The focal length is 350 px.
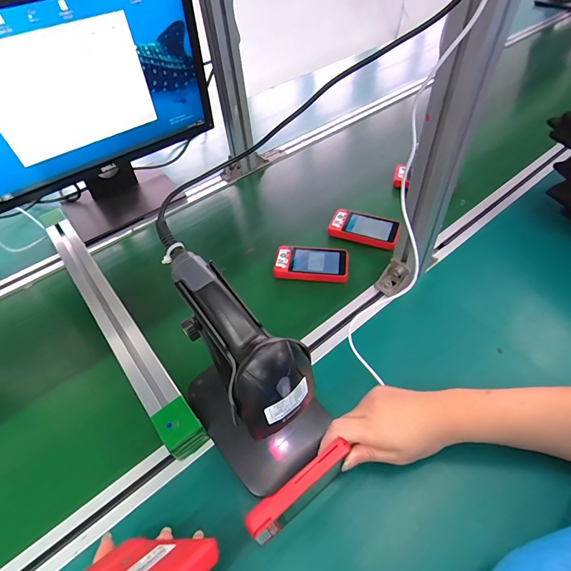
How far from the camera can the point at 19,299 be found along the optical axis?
0.715m

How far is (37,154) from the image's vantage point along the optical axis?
579 mm

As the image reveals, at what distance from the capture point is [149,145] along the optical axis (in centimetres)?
70.1

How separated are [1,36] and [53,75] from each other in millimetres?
77

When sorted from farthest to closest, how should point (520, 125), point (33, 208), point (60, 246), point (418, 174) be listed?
point (33, 208) → point (520, 125) → point (60, 246) → point (418, 174)

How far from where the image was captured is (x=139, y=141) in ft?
2.239

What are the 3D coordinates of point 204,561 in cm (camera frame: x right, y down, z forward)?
(-6.1, 20.8, 26.2)

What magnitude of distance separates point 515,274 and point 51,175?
2.987 ft

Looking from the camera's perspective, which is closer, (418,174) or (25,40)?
(418,174)

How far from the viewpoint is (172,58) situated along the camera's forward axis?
602 mm

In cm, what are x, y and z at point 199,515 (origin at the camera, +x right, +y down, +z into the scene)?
(-9.5, 25.6, 38.7)

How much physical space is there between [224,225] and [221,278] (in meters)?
0.479

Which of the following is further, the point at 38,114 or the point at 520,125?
the point at 520,125

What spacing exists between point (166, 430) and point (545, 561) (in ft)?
1.143

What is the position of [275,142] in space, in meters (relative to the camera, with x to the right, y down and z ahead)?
(-0.039, -0.546, 1.325)

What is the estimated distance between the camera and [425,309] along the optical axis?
766mm

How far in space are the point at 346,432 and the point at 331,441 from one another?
18 mm

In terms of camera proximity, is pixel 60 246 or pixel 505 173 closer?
pixel 60 246

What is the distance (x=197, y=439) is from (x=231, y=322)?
0.662 feet

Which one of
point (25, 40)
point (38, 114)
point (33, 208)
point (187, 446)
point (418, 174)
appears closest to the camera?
point (187, 446)

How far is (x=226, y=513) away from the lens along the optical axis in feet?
1.286

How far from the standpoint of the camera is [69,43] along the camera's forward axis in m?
0.514

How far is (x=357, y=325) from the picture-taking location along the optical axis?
17.82 inches
